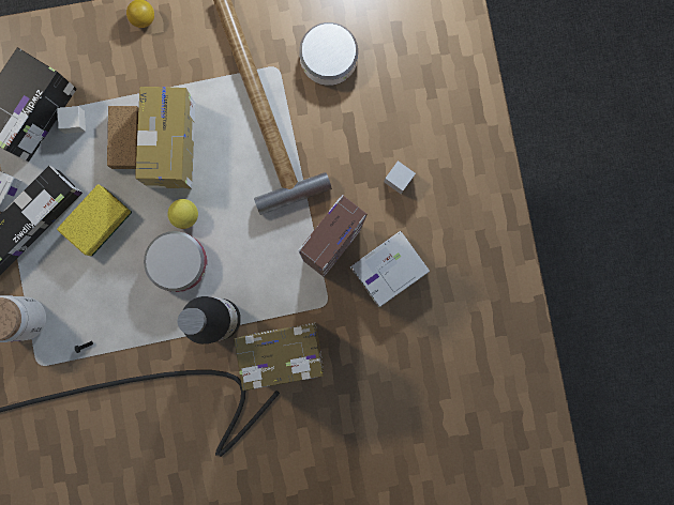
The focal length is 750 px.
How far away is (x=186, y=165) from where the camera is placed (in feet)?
3.421

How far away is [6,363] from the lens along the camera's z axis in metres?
1.063

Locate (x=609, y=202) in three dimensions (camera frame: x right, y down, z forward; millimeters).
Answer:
(735, -134, 2021)

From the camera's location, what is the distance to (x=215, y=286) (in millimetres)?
1075

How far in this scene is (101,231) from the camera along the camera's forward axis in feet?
3.440

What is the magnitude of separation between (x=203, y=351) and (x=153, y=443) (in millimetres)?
147

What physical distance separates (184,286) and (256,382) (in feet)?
0.692

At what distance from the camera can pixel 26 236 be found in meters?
1.040

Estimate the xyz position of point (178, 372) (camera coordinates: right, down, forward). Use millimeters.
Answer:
(-226, 172, 1059)

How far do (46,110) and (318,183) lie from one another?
39.7cm

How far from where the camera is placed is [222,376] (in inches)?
41.76

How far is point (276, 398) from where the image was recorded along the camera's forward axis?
106.4 centimetres

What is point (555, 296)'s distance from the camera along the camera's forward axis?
1.999 m

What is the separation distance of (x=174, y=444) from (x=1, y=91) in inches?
21.42

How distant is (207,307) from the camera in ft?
2.958

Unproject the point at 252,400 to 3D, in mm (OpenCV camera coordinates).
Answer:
(-121, 212, 1063)
